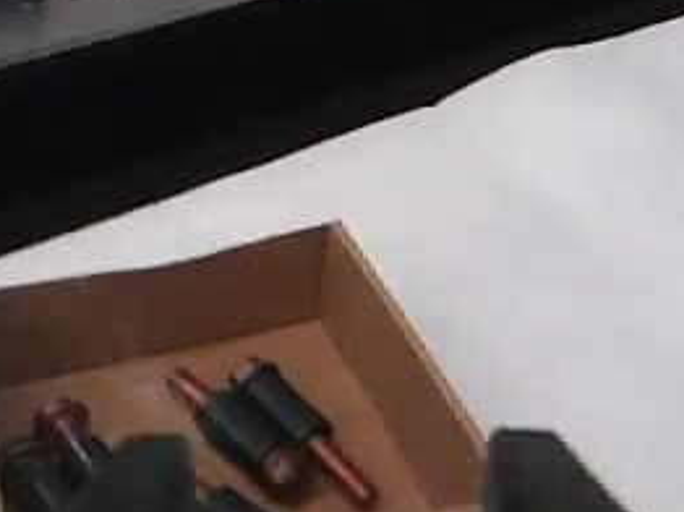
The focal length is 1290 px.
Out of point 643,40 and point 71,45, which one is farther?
point 643,40

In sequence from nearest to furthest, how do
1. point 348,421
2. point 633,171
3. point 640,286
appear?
point 348,421 < point 640,286 < point 633,171

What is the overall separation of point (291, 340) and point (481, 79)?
219 mm

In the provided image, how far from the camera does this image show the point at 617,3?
30.97 inches

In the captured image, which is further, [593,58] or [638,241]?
[593,58]

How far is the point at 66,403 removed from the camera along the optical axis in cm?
45.0

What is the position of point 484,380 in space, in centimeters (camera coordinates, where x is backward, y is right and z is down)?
(-49.7, 5.4, 4.7)

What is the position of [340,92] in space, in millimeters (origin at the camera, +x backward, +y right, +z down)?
(-687, -1, -88)

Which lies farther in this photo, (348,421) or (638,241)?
(638,241)

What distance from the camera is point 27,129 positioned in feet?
1.93

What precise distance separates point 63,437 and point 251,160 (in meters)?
0.23

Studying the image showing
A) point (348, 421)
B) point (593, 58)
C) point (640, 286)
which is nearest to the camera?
point (348, 421)

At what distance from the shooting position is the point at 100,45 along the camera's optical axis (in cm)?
58.5

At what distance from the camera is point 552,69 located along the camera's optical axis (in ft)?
2.21

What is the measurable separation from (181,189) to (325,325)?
0.451 ft

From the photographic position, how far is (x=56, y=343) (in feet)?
1.55

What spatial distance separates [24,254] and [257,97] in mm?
167

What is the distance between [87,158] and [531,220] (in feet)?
0.70

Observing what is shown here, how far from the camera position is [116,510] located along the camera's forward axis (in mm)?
100

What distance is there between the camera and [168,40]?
1.988 feet

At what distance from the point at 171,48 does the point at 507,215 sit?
17.9 centimetres

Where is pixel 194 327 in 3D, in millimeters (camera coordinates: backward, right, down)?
(-494, -56, 27)

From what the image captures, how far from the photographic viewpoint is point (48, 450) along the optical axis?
0.43m
